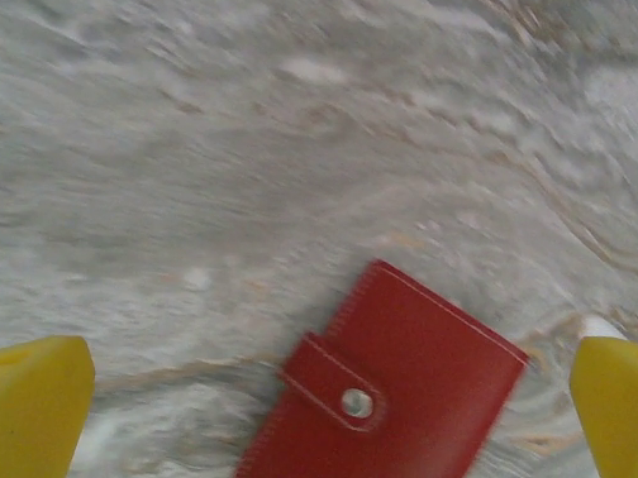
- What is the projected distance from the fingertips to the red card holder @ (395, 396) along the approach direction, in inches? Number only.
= 2.7
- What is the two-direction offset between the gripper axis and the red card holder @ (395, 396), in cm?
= 2.5 right, 8.6 down
